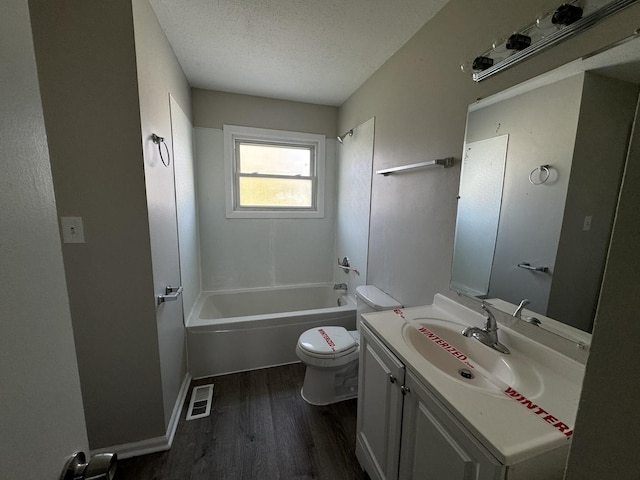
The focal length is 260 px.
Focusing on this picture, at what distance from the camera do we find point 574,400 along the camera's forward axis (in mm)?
829

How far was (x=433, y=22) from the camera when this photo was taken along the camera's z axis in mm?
1522

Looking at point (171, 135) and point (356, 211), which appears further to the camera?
point (356, 211)

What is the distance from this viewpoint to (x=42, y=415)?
0.44 metres

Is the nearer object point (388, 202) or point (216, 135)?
point (388, 202)

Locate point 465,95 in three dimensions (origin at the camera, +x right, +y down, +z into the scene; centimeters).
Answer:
(75, -74, 136)

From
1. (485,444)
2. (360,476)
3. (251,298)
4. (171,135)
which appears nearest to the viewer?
(485,444)

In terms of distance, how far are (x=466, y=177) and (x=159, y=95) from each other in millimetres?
1844

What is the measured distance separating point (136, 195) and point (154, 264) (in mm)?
378

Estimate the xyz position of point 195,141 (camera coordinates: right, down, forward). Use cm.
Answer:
(-125, -99, 267)

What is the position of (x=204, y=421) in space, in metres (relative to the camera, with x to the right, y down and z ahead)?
(-0.77, 1.21, 1.77)

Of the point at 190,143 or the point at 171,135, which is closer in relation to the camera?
the point at 171,135

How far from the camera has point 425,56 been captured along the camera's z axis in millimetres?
1611

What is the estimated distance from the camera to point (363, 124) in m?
2.44

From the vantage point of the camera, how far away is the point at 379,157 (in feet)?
7.13

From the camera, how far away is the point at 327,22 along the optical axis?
1.60 m

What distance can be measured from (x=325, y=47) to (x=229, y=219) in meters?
1.85

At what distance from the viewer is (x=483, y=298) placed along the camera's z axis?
1.29m

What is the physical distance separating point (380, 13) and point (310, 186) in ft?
6.05

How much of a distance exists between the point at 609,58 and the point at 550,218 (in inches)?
20.7

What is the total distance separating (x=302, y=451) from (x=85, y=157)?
6.44 ft

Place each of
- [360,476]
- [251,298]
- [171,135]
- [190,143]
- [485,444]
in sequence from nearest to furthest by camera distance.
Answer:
[485,444], [360,476], [171,135], [190,143], [251,298]

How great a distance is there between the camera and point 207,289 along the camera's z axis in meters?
2.94
